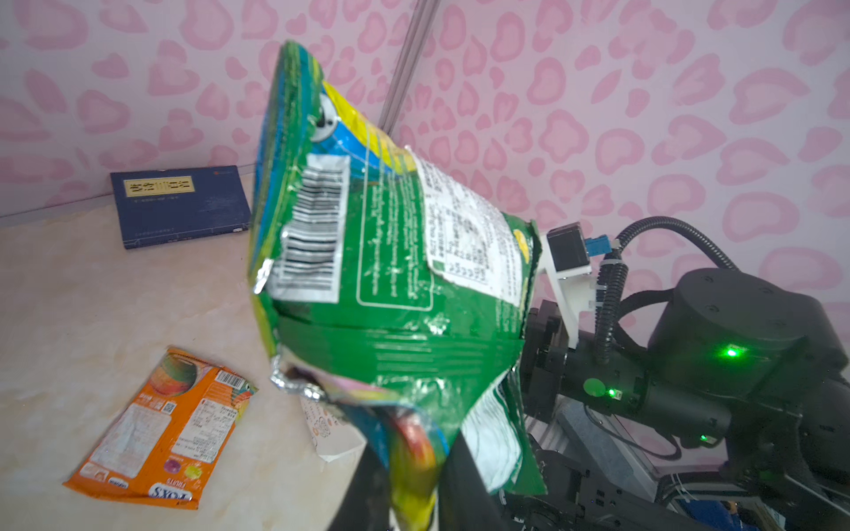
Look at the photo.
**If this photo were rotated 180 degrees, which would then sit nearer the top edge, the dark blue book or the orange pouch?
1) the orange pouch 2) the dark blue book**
1) the orange pouch

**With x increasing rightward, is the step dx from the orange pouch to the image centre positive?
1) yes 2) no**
1) yes

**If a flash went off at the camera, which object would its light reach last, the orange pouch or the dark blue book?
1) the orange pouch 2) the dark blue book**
2) the dark blue book

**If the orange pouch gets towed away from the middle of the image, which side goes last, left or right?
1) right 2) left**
1) right

